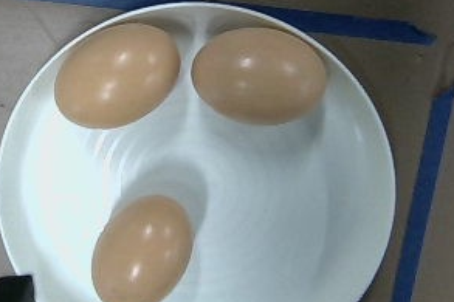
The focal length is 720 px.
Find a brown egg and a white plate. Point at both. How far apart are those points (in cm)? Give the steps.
Brown egg: pixel (143, 247), depth ~ 31.7 cm
White plate: pixel (288, 203), depth ~ 34.8 cm
Gap in the image plane ~ 7.0 cm
Depth gap = 34.8 - 31.7 = 3.1 cm
Straight-line distance = sqrt(gap in the image plane**2 + depth gap**2) = sqrt(7.0**2 + 3.1**2) = 7.7 cm
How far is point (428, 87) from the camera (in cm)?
33.9
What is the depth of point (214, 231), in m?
0.35
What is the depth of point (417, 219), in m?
0.35
